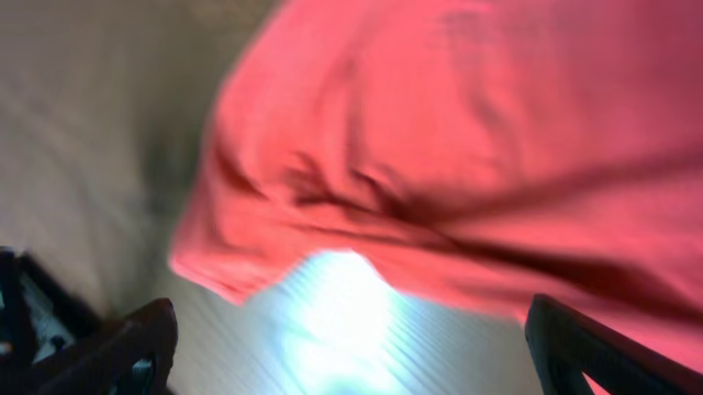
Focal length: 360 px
alignment offset from the gripper's centerline to the red cloth located at 459,137:
8.2 centimetres right, then 0.0 centimetres up
camera depth of the red cloth located at 459,137:
26.6 centimetres
